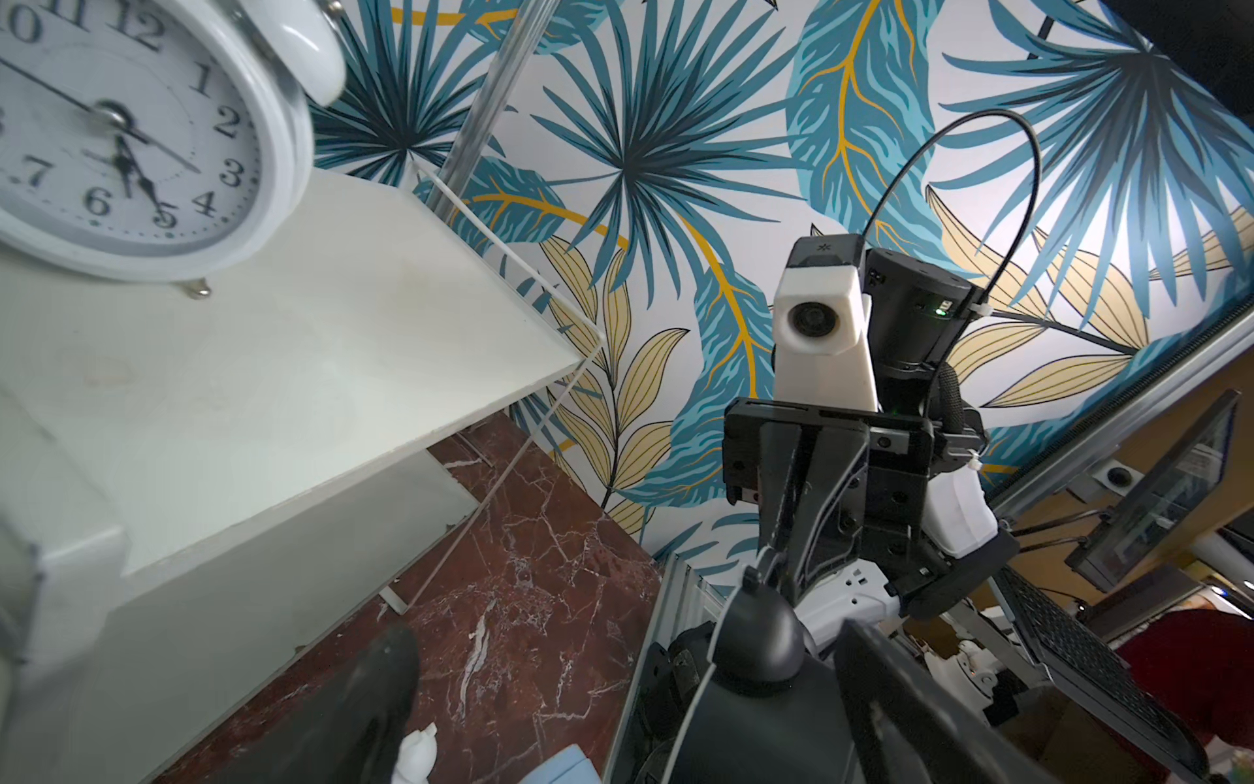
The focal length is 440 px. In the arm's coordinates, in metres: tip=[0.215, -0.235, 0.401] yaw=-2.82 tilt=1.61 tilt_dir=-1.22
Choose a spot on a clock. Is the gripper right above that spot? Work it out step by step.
Clock: pixel (159, 132)
Spot straight below the gripper: (494, 771)
Error right in the picture ≈ -0.168 m
Error up in the picture ≈ 0.079 m
Picture right, in the arm's axes = (cos(yaw), sin(yaw)) = (cos(-2.82), sin(-2.82)) = (-0.949, -0.316)
Picture up, in the arm's axes = (-sin(yaw), cos(yaw)) = (0.316, -0.949)
Move = error right · picture right + error up · picture up = -0.168 · (-0.949, -0.316) + 0.079 · (0.316, -0.949) = (0.184, -0.022) m
Target = tip + move = (0.215, -0.235) + (0.184, -0.022) = (0.399, -0.257) m
Length of the move = √(0.184² + (-0.022)²) = 0.185 m
Lined up (within 0.02 m)? 0.185 ≥ 0.02, so no
